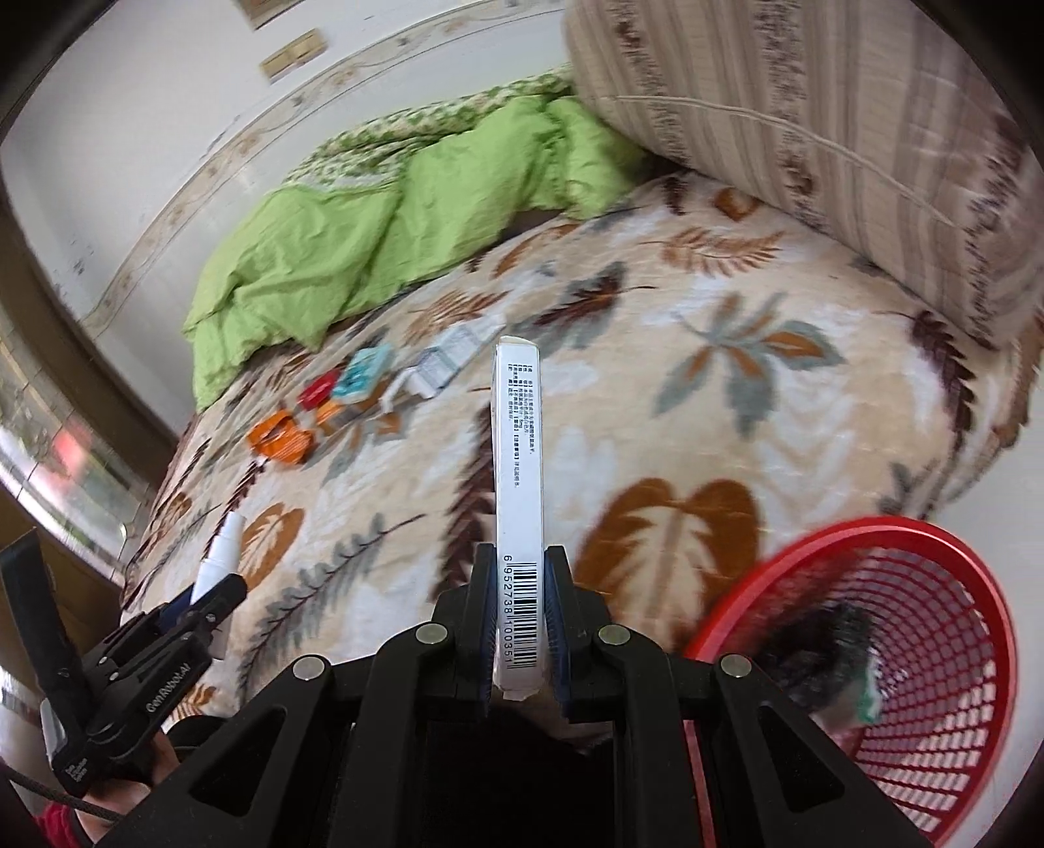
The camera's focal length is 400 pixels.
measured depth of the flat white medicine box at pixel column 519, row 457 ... 111 millimeters.
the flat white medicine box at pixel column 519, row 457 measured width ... 13 millimeters.
